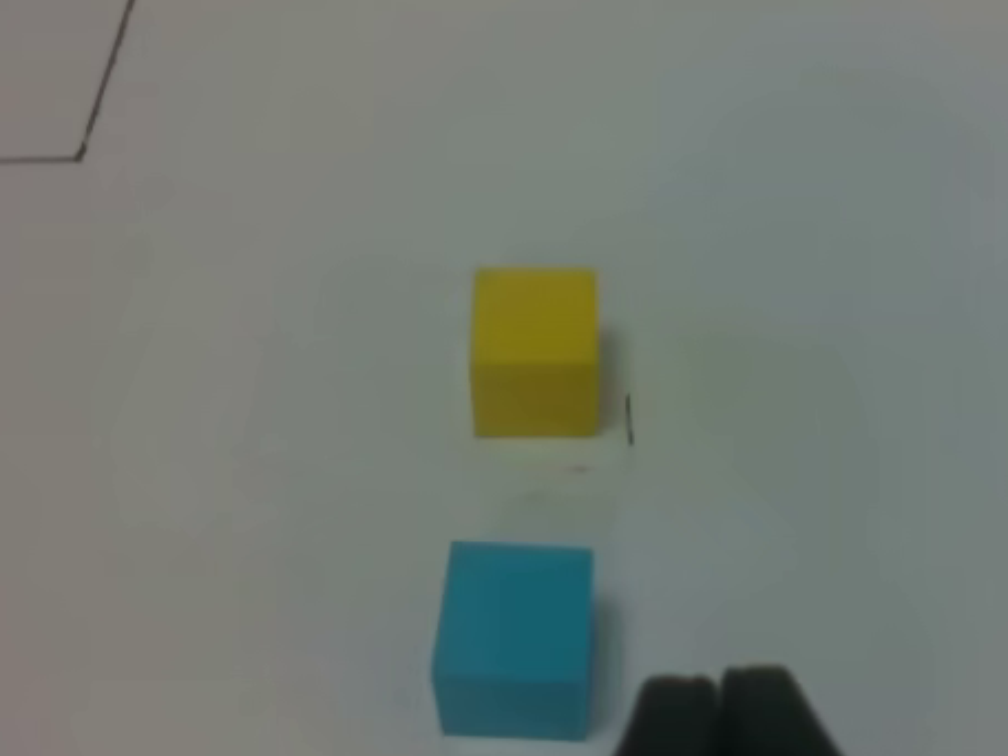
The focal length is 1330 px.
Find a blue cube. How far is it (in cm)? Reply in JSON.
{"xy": [518, 635], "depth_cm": 35.1}
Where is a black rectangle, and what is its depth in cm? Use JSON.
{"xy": [105, 80], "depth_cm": 53.7}
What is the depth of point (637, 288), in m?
0.48
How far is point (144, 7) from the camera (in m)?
0.57
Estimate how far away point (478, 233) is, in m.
0.49
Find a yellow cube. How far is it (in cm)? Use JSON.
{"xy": [536, 348], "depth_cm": 41.1}
